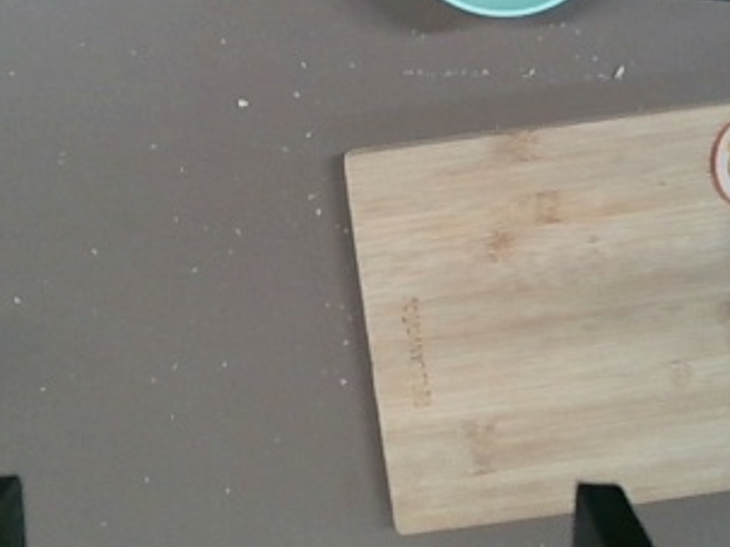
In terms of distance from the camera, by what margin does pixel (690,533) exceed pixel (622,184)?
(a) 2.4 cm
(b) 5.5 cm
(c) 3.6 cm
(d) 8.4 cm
(d)
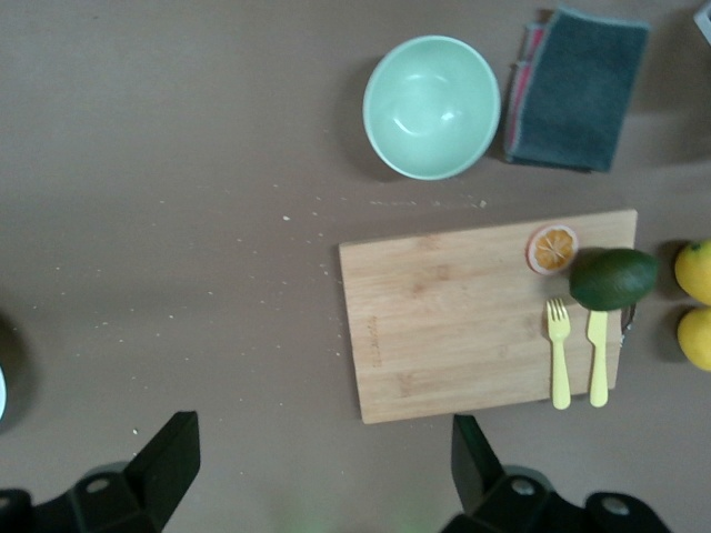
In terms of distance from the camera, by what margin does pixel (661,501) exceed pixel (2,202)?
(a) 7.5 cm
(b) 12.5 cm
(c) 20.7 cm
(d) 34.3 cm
(c)
